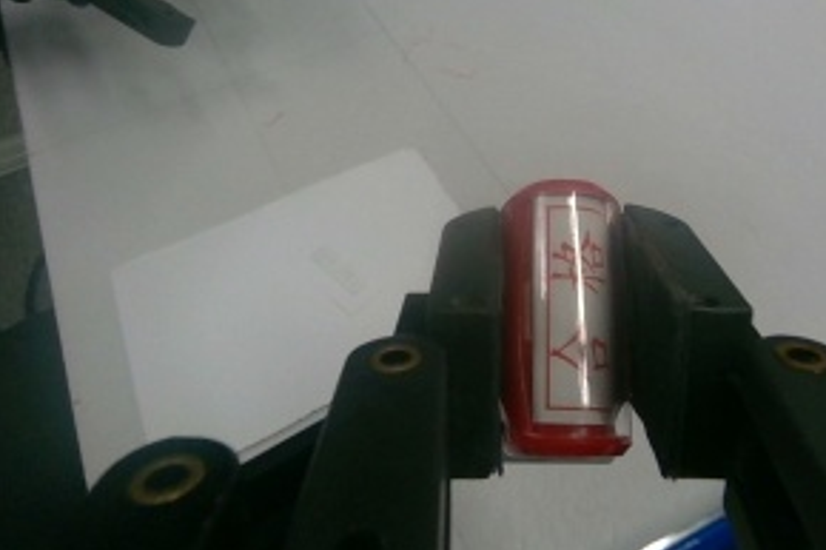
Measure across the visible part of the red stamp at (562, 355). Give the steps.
Actual size ≈ 4.1 cm
Edge pixels: (554, 180), (568, 459)
Size in the image = √((568 − 554)² + (459 − 180)²) = 279 px
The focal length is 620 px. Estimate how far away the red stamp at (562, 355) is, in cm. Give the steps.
Depth = focal length × actual size ÷ size in the image = 620 × 4.1 ÷ 279 = 9.1 cm
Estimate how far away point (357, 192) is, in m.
0.297
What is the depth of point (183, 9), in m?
0.380
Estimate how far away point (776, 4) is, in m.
0.389
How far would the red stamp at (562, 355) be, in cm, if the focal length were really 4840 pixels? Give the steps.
Depth = focal length × actual size ÷ size in the image = 4840 × 4.1 ÷ 279 = 71.1 cm
